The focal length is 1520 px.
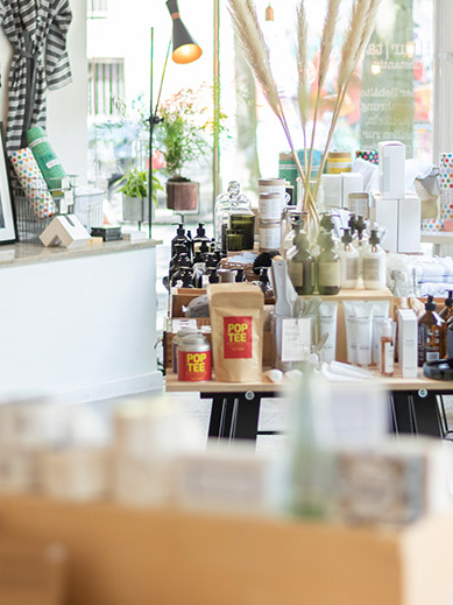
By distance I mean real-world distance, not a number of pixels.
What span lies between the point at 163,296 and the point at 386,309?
5.14 m

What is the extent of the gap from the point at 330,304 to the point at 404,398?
0.40 m

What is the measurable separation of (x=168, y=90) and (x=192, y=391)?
4997 mm

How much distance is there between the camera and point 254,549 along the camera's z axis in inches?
71.3

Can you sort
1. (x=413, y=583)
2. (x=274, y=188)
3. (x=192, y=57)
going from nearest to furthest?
(x=413, y=583) < (x=274, y=188) < (x=192, y=57)

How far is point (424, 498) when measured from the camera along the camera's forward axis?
1795mm

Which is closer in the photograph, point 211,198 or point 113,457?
point 113,457

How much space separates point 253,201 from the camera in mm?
9837

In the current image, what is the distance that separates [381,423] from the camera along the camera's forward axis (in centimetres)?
186

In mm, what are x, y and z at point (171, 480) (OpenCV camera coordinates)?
(-68, 221, 1893)

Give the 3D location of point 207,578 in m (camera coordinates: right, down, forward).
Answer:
(-0.02, 0.33, 1.85)

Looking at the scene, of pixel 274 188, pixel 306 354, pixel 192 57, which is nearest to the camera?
pixel 306 354

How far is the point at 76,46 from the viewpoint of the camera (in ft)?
27.4

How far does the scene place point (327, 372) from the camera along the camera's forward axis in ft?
16.4

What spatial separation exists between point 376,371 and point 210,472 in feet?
10.8

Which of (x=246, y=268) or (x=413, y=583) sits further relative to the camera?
(x=246, y=268)

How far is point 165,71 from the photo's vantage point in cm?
958

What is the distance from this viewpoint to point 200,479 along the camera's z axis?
1.87 meters

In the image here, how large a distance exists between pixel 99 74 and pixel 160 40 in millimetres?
441

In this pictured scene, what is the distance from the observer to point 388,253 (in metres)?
6.19

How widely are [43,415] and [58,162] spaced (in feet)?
20.7

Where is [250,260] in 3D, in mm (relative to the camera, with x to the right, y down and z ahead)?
(99, -170, 6147)
